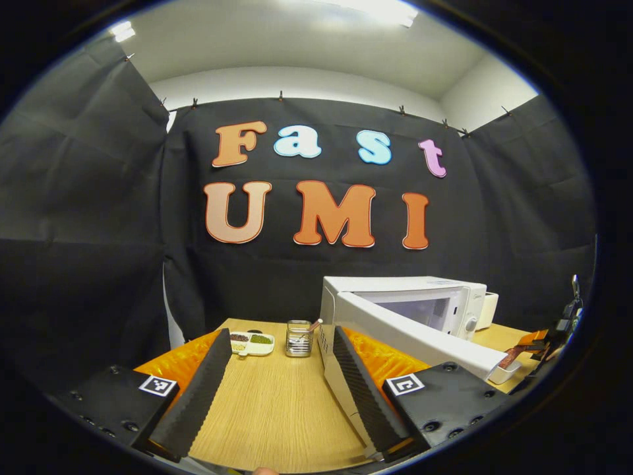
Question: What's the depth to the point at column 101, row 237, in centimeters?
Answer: 45.0

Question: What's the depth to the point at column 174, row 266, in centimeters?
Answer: 87.4

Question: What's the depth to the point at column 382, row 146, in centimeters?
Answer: 103.8

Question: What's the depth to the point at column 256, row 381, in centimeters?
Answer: 35.6

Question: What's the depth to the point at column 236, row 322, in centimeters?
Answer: 76.6

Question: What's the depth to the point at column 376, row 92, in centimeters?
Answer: 115.3

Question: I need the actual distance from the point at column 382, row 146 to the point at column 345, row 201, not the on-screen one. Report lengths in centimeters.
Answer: 46.1

